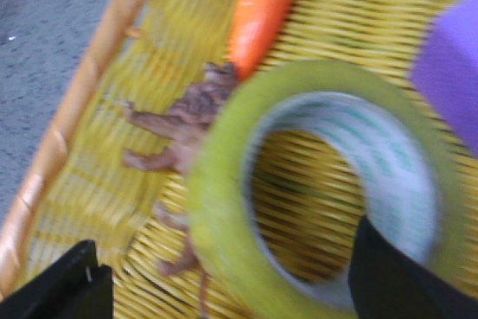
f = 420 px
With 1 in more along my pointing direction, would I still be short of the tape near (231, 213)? Yes
